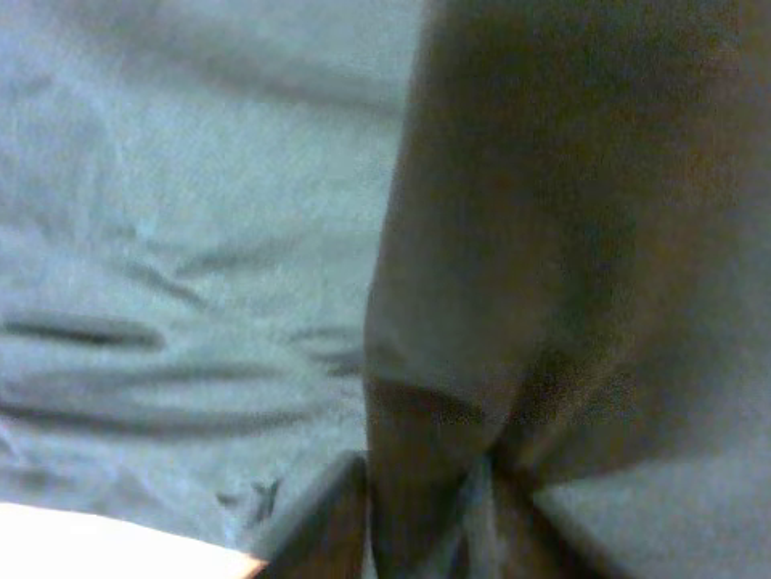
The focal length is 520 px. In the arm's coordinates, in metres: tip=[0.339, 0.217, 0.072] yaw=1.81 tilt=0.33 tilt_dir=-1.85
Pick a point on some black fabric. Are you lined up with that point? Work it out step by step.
Black fabric: at (611, 391)
Going straight down, the gripper lands at: (492, 344)
Offset right in the picture: about 0.035 m
Offset up in the picture: about -0.011 m
Picture right, in the arm's axes = (cos(yaw), sin(yaw)) = (cos(1.81), sin(1.81)) = (-0.237, 0.972)
Picture up, in the arm's axes = (-sin(yaw), cos(yaw)) = (-0.972, -0.237)
Move = offset right * picture right + offset up * picture up = 0.035 * (-0.237, 0.972) + (-0.011) * (-0.972, -0.237) = (0.002, 0.037) m
Target = tip + move = (0.339, 0.217) + (0.002, 0.037) = (0.341, 0.254) m
Length of the move = sqrt(0.002^2 + 0.037^2) = 0.037 m
Lined up (within 0.02 m)? 0.037 >= 0.02, so no
